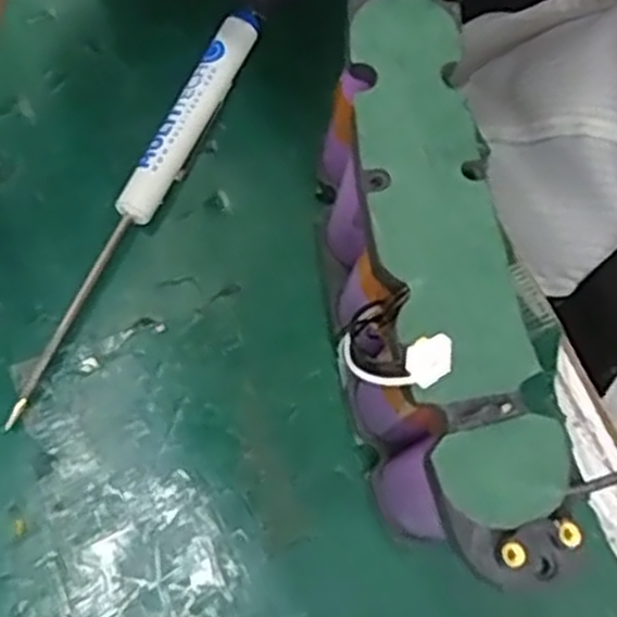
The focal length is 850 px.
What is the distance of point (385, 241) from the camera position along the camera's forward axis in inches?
6.33

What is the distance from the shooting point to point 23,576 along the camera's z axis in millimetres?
214

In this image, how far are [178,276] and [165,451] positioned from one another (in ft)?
0.150

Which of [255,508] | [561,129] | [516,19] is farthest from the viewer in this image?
[516,19]

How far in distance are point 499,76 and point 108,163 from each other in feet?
0.928

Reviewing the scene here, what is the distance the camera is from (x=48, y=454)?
222 millimetres

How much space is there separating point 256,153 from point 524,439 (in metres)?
0.125

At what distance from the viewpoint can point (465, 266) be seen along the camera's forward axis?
16.0 cm

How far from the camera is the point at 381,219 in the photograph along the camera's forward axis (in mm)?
162

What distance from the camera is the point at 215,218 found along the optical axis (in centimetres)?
24.1

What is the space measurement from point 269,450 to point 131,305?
53 millimetres

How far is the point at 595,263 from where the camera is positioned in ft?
1.247

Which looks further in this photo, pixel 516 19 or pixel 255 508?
pixel 516 19

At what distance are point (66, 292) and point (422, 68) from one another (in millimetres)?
117

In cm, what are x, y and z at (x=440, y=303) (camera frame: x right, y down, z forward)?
(2.3, -0.2, 15.7)

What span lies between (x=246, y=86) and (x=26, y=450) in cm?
11.8

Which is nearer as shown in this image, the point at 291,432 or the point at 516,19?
the point at 291,432

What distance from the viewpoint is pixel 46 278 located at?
0.760ft

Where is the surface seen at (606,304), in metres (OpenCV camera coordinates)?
(0.127, -0.004, 0.381)

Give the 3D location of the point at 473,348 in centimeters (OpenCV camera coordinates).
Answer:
(2.9, 0.6, 15.7)

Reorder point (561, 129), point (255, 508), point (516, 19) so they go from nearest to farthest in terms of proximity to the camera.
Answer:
1. point (255, 508)
2. point (561, 129)
3. point (516, 19)

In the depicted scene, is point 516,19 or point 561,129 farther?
point 516,19

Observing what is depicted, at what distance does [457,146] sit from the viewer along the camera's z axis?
0.545 ft
